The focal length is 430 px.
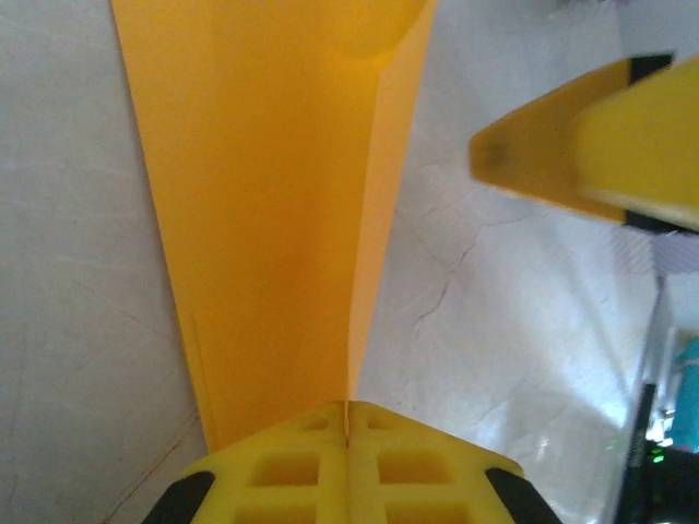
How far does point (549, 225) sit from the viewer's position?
0.842 feet

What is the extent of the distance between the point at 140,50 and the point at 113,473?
0.271 feet

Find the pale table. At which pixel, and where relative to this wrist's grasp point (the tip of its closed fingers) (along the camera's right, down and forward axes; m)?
(64,328), offset (-0.050, -0.024, -0.018)

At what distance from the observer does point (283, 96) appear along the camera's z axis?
0.354ft

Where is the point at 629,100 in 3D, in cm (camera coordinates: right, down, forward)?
(5.2, -2.9, 7.7)

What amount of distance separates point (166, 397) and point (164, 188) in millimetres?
43

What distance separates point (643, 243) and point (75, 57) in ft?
1.821

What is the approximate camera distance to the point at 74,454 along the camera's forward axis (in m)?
0.075

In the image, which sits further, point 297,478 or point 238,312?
point 238,312

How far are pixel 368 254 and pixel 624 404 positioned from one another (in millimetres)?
355

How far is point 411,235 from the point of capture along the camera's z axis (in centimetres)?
15.2

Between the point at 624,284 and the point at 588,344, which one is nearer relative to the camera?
the point at 588,344

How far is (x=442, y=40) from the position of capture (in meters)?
0.177

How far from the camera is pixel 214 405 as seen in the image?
0.308 feet

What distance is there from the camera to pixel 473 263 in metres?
0.185

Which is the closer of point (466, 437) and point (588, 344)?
point (466, 437)

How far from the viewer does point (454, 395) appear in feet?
0.552

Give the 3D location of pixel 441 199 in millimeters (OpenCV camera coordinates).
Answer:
(39, -25, 169)
